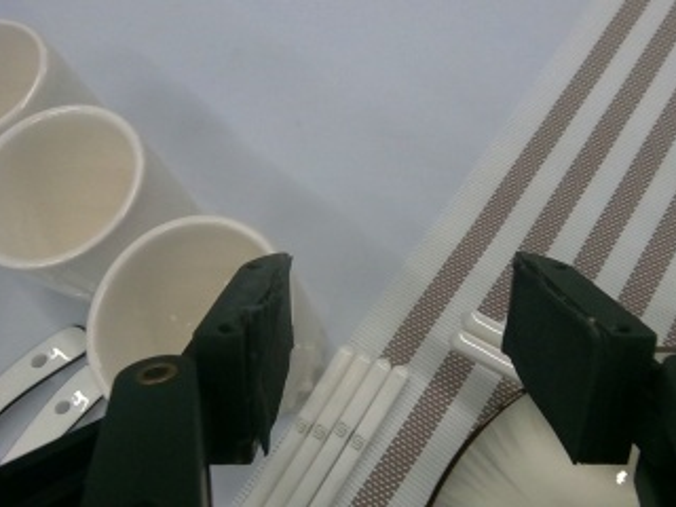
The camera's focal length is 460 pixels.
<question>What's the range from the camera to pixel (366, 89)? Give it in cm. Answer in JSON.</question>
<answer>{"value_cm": 24.4}</answer>
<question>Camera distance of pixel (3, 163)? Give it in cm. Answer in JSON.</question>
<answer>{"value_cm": 16.9}</answer>
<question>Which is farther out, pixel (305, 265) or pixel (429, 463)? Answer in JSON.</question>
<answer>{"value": "pixel (305, 265)"}</answer>
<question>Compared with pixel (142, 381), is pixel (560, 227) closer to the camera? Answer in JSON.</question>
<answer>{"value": false}</answer>
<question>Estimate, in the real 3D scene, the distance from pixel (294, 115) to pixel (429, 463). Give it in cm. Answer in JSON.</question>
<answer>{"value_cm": 17.8}</answer>
